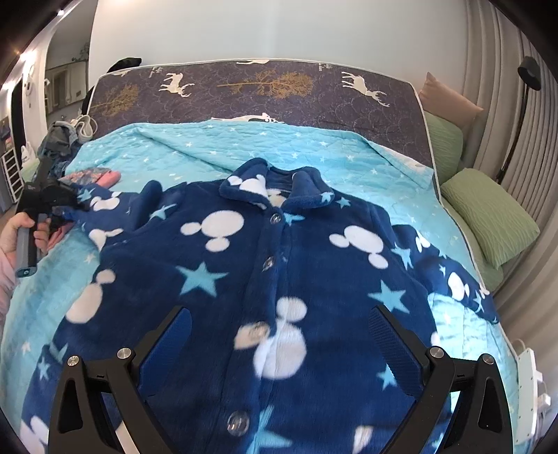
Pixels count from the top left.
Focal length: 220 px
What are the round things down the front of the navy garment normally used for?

They are buttons, used to fasten the garment closed.

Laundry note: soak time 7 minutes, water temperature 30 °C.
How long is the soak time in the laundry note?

The soak time is 7 minutes.

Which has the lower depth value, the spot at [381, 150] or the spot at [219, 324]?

spot at [219, 324]

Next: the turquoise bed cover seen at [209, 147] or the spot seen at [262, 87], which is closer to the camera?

turquoise bed cover

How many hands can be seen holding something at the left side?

One hand

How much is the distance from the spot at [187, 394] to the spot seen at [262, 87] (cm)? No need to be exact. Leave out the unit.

106

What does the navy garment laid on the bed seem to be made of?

Soft fabric

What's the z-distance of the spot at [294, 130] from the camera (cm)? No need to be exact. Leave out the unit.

70

